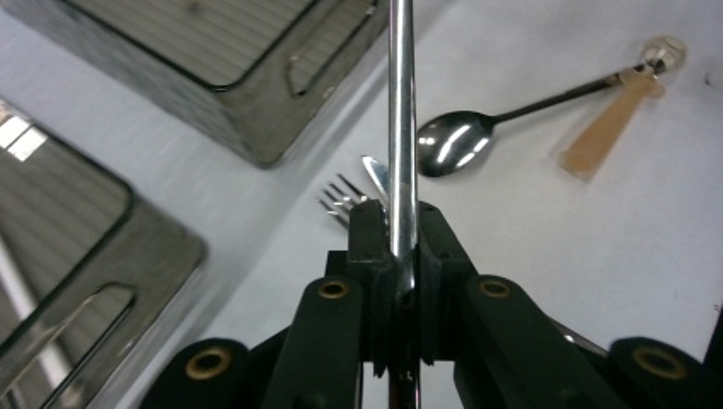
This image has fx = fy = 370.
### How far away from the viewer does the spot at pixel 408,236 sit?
It's roughly 3.5 inches from the lens.

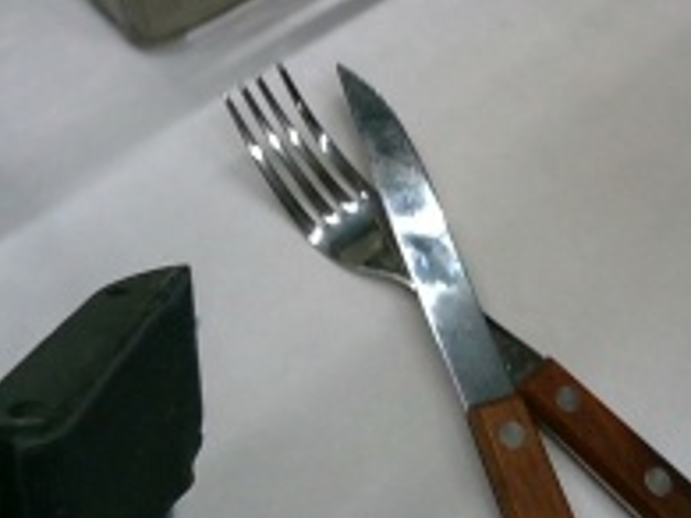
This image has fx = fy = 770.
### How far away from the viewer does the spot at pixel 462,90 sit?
It's roughly 9.3 inches from the lens.

